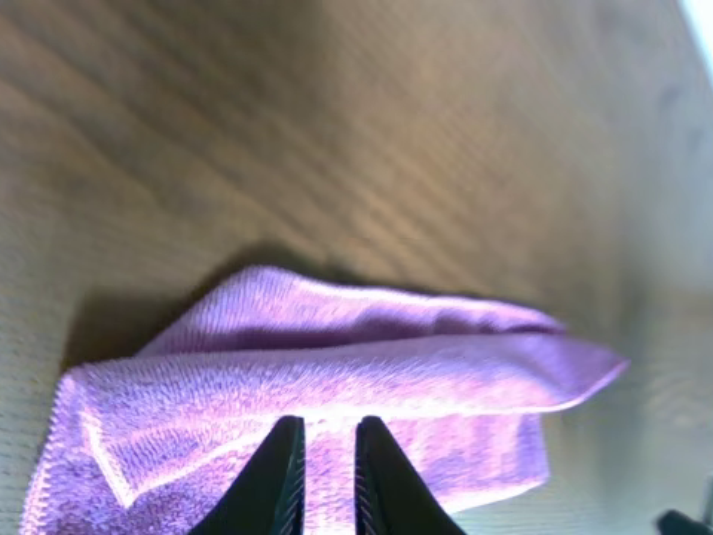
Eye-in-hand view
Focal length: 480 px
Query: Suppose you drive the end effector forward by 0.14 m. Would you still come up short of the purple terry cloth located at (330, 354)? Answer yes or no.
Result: no
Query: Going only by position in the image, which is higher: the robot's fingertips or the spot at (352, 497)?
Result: the robot's fingertips
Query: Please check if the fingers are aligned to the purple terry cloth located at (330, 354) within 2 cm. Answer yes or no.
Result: no
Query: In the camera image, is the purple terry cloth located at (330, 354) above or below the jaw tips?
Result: above
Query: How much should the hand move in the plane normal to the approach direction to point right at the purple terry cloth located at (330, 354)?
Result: right 0.002 m, down 0.050 m
